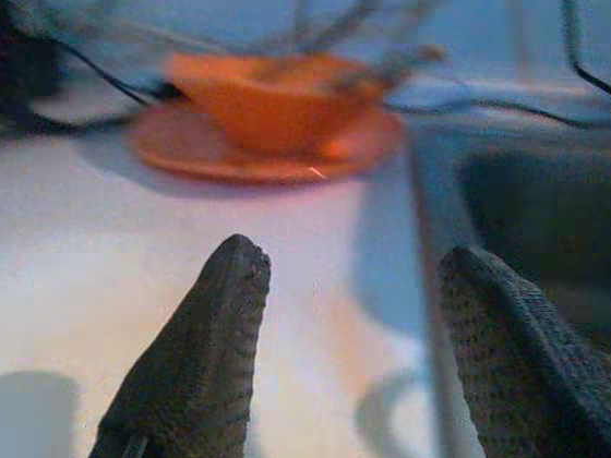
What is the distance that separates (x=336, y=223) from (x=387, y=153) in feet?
0.413

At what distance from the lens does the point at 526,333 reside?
6.7cm

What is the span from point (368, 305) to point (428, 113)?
0.354 m

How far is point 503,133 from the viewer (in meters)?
0.428

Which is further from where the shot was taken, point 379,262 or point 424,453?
point 379,262

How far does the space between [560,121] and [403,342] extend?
0.417 metres

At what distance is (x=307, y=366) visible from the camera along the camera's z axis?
147mm

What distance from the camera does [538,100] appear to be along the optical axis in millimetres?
471

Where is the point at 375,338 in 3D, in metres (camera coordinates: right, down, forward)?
(0.026, 0.040, 0.160)

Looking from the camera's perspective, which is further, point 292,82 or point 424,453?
point 292,82

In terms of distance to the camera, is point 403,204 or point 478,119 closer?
point 403,204

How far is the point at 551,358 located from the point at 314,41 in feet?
1.543

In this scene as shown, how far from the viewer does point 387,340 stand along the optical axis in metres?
0.160

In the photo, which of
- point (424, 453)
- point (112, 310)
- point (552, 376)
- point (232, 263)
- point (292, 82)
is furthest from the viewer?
point (292, 82)

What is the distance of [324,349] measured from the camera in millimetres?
155

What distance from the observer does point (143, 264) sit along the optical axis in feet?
0.673

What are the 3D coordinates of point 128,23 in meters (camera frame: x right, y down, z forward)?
(-0.207, -0.240, 0.523)

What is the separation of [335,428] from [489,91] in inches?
17.88

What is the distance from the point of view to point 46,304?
0.585ft

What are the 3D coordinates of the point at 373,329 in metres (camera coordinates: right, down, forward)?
(0.025, 0.038, 0.165)

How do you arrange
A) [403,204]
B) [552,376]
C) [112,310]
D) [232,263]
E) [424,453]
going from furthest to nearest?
[403,204] > [112,310] > [424,453] > [232,263] > [552,376]

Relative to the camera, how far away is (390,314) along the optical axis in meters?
0.174

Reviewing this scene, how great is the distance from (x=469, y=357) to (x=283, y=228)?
16.1 centimetres
